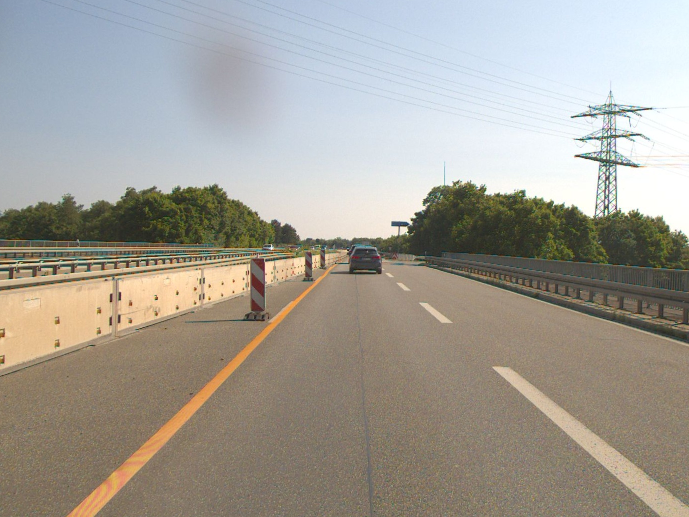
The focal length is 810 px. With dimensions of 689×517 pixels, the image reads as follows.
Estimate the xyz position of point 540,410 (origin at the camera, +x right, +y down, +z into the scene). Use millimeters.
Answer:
(1851, 1371, 7603)

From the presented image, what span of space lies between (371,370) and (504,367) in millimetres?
1799

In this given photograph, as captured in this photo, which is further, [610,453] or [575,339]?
[575,339]

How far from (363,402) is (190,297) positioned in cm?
1021

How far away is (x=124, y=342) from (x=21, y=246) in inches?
1783

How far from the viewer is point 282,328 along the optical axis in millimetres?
14563

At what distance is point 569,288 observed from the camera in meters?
25.7

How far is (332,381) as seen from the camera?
360 inches

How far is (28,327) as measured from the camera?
9.71 metres

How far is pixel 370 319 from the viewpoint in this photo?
656 inches

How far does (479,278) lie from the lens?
38.2 metres

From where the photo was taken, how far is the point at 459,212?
78029 millimetres

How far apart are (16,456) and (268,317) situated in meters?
10.5

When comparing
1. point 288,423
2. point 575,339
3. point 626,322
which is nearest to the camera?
point 288,423

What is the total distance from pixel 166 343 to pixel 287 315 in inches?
214

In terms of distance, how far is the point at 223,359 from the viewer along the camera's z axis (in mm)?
10611

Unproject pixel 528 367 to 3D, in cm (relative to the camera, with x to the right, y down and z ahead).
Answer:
(236, 134, 1031)

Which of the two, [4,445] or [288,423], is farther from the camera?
[288,423]

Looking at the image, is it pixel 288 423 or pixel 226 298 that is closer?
pixel 288 423

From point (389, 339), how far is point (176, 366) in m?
4.20

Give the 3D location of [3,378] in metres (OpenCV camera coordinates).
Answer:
(-3.73, 1.24, 9.01)

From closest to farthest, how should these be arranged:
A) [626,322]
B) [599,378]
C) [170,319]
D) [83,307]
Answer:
1. [599,378]
2. [83,307]
3. [170,319]
4. [626,322]

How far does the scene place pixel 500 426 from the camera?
22.8ft
